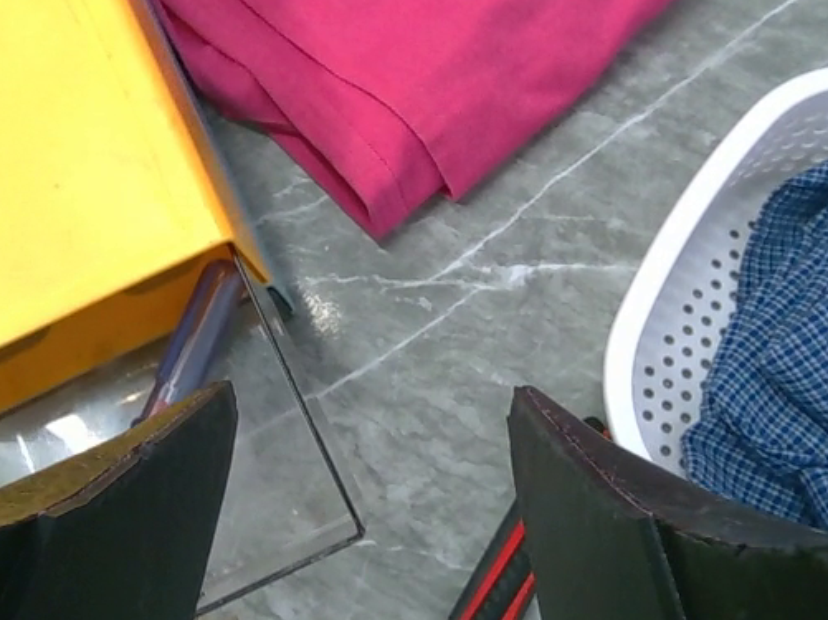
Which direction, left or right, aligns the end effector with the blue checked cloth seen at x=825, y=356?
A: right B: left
A
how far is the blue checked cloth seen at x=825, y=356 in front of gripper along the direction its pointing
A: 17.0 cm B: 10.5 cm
B
